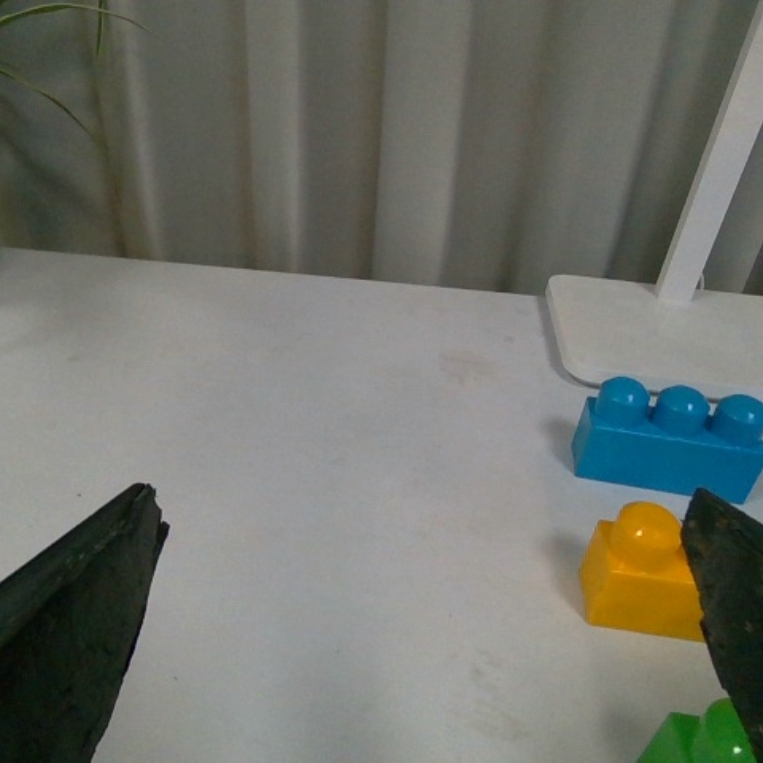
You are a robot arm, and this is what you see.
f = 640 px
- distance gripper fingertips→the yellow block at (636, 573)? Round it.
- roughly 21 centimeters
